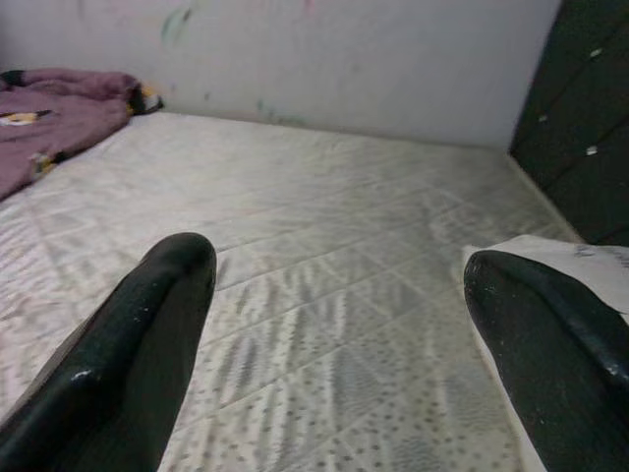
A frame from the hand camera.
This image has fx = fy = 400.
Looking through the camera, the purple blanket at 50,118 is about 111.9 centimeters away.
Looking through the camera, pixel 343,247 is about 75.9 centimeters away.
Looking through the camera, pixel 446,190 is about 100.5 centimeters away.
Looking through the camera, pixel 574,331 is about 6.5 centimeters away.
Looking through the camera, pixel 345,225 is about 82.6 centimeters away.
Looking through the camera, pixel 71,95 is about 125.8 centimeters away.
